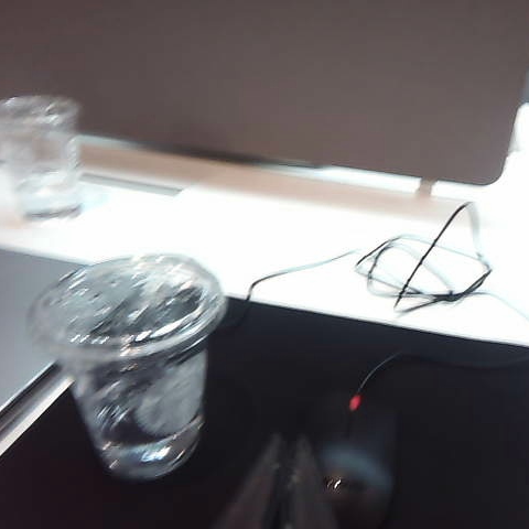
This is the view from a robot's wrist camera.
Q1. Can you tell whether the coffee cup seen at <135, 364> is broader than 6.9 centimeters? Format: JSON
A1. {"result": true}

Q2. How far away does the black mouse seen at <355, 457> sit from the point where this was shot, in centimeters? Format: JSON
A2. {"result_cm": 28.1}

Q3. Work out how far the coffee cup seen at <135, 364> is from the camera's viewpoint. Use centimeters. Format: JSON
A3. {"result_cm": 24.0}

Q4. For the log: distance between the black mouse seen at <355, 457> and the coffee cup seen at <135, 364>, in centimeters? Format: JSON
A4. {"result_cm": 13.0}

